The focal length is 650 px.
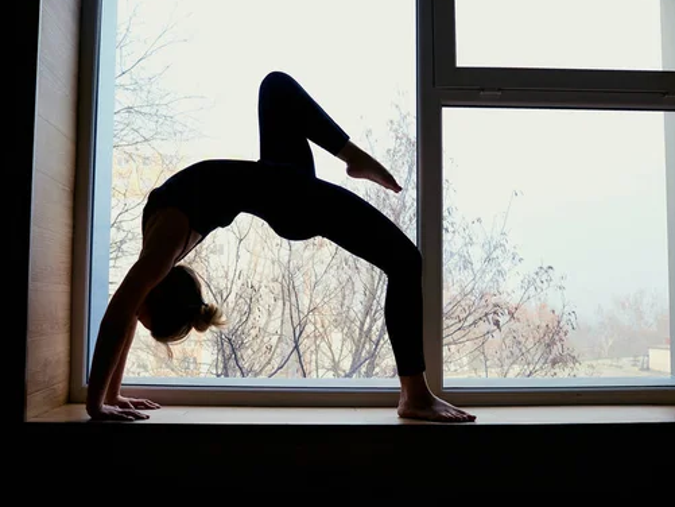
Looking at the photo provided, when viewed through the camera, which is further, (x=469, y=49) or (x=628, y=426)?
(x=469, y=49)

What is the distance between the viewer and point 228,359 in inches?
70.0

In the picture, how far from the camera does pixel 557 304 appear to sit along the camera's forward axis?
183 centimetres

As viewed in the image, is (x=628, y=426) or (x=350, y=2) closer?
(x=628, y=426)

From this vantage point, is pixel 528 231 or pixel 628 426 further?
pixel 528 231

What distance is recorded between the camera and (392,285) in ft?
5.25

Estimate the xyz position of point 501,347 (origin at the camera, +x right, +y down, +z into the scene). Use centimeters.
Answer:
(45, 26, 181)

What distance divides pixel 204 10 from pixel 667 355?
164 cm

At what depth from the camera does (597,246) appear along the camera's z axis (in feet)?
6.10

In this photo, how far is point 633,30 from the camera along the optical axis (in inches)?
75.2

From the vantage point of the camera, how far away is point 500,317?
1807 millimetres

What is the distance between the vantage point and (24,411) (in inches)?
56.6

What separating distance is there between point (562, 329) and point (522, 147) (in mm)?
520

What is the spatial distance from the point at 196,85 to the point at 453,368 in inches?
41.6

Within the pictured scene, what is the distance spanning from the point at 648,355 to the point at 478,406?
527 mm

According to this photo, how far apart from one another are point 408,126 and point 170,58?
2.27 feet

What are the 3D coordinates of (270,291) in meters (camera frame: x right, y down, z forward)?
(-0.18, 0.10, 1.76)

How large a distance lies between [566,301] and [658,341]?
0.30 meters

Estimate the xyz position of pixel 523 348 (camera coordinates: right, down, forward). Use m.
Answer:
(0.52, 0.26, 1.82)

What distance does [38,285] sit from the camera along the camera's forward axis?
1.51m

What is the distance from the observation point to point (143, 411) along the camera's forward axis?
1598 millimetres
